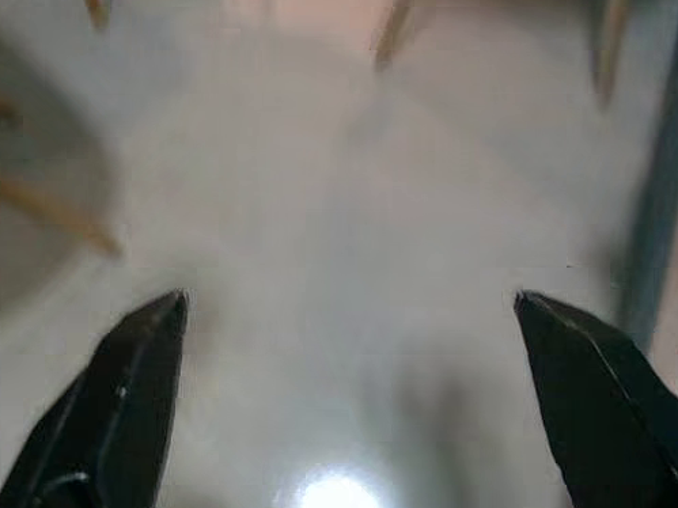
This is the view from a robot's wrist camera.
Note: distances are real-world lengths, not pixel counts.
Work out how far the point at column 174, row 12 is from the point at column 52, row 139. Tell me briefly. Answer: About 30.4 cm apart.
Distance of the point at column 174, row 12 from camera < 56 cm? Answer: No.
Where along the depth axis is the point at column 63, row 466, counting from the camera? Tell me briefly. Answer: Around 6.4 cm.
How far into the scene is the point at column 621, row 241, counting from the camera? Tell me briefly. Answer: Roughly 77.4 cm.
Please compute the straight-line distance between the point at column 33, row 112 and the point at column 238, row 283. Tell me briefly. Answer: It's about 48.6 cm.
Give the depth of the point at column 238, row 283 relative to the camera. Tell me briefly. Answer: That's 81.3 cm.
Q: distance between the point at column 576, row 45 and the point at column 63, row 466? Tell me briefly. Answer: Straight line: 92.8 cm.
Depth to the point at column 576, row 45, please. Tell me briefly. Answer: Looks like 83.7 cm.
